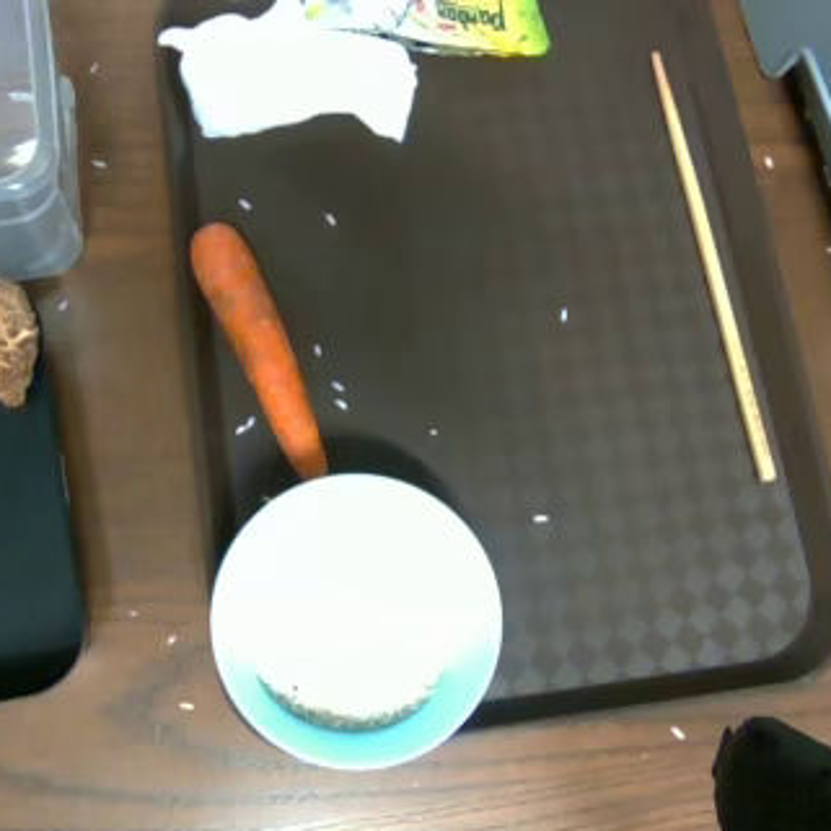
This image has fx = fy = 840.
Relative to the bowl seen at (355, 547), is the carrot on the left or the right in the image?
left

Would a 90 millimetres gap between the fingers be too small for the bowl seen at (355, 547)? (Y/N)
Y

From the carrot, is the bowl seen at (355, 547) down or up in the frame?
down

